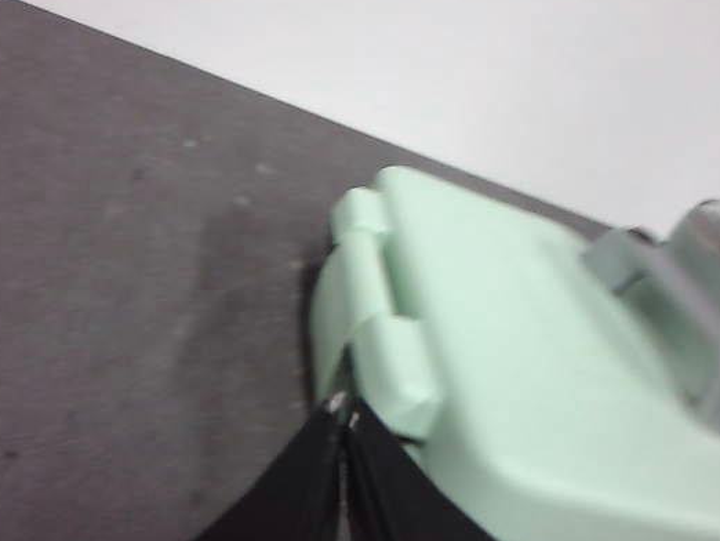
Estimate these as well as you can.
Is point (682, 512) or is point (697, 90) the farther one from the camera?
A: point (682, 512)
B: point (697, 90)
-> B
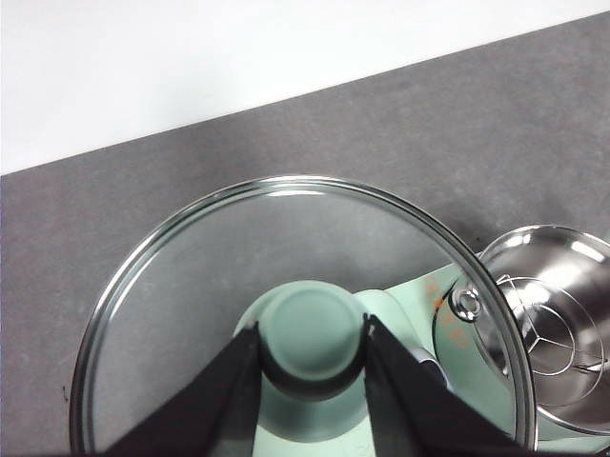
Is point (382, 123) or is point (589, 345) the farther one from the camera?
A: point (589, 345)
B: point (382, 123)
-> B
